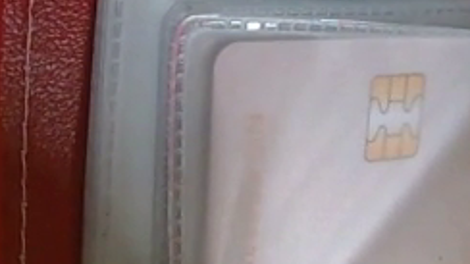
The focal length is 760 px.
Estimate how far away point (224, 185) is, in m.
0.09
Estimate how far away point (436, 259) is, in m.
0.11
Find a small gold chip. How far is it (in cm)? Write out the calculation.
Position in the image: (395, 118)
Edges: (392, 158), (398, 74)
Apparent size = √((398 − 392)² + (158 − 74)²) = 84 px
Real size ≈ 1.1 cm
Distance = focal length × real size ÷ apparent size = 760 × 1.1 ÷ 84 = 10.0 cm
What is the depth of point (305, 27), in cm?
9.3
